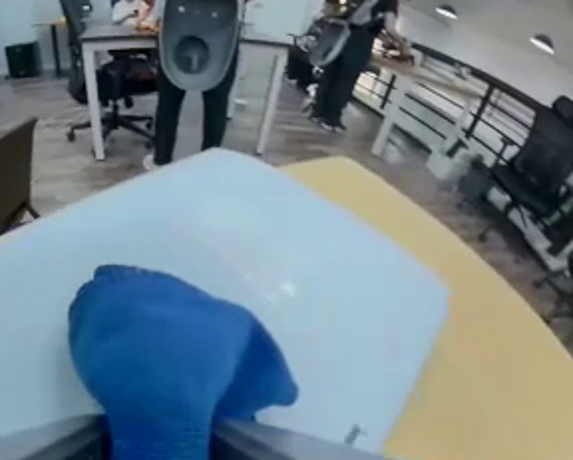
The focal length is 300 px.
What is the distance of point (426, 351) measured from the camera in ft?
0.60

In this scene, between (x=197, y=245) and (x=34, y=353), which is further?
(x=197, y=245)

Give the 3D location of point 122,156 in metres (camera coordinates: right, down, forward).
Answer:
(-1.061, -0.532, 1.793)

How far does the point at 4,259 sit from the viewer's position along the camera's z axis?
133 millimetres

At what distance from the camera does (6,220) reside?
1.951ft

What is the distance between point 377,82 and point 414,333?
15.720 feet

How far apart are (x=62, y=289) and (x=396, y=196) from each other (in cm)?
45.4

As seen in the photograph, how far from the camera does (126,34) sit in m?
1.32

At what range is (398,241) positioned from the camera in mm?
380

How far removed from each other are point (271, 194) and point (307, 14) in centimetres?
574.9

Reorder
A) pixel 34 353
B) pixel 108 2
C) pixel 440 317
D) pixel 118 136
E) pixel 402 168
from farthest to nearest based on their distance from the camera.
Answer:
pixel 108 2
pixel 402 168
pixel 118 136
pixel 440 317
pixel 34 353

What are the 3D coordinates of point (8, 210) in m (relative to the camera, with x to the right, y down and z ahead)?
(-0.751, -0.082, 0.594)

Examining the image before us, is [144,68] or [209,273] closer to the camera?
[209,273]

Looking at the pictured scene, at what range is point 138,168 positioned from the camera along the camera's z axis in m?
1.72

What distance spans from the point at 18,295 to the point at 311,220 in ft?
0.69

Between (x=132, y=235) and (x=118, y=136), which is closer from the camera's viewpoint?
(x=132, y=235)

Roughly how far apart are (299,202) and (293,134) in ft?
8.60

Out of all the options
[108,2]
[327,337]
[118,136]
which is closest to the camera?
[327,337]

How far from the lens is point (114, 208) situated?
200mm

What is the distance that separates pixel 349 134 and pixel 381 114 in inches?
47.33

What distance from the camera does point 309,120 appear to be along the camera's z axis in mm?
3172

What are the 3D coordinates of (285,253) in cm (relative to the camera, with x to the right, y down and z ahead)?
(0.0, 1.6, 20.8)

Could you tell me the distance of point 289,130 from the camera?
9.153ft
